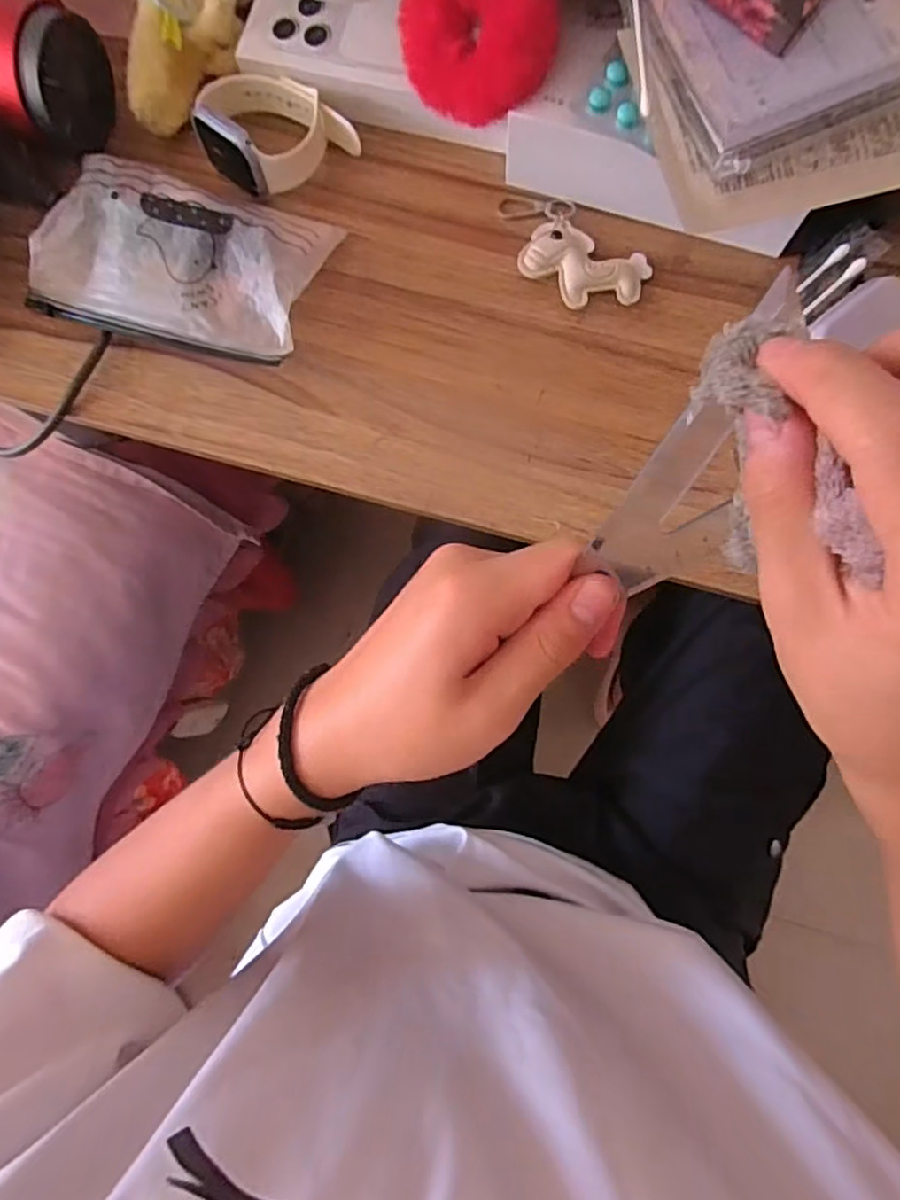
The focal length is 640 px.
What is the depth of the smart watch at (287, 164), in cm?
36.9
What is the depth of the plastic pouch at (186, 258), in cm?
37.0
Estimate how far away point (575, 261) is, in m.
0.36
